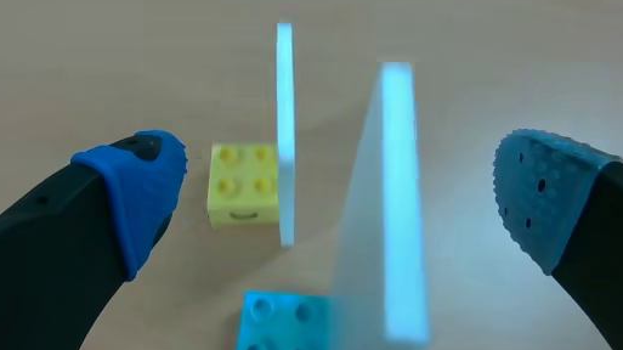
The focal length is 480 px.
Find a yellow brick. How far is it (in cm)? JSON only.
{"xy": [243, 169], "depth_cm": 19.6}
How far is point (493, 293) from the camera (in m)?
0.202
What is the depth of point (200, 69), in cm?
26.0
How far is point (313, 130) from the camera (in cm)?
24.2
